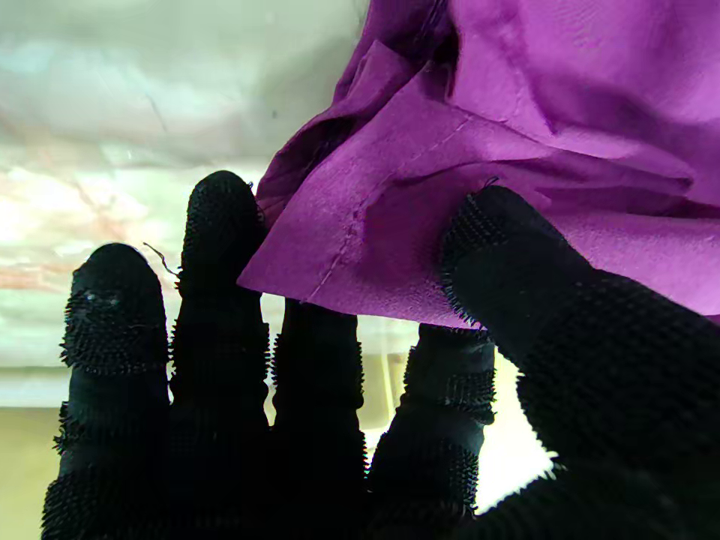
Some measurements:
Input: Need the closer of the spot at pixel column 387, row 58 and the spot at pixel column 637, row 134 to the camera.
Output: the spot at pixel column 387, row 58
